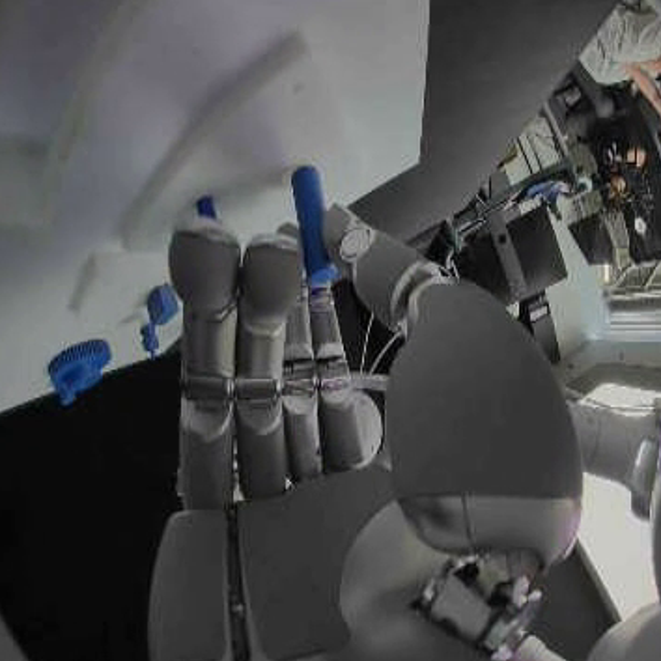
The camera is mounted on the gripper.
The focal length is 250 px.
**Compare the point at (215, 200) with the point at (480, 120): which one is closer to the camera?**
the point at (215, 200)

**Which is closest to the camera between the blue peg @ (310, 225) and the point at (447, 142)?**
the blue peg @ (310, 225)

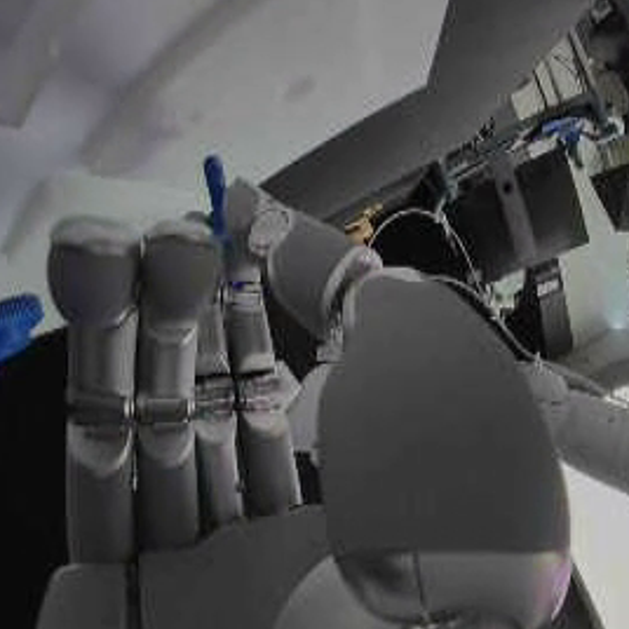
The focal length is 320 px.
**Compare the point at (52, 125) with the point at (461, 125): which one is closer to the camera?**
the point at (52, 125)

**Which is closest to the camera between the point at (494, 149) and the point at (48, 184)?**
the point at (48, 184)

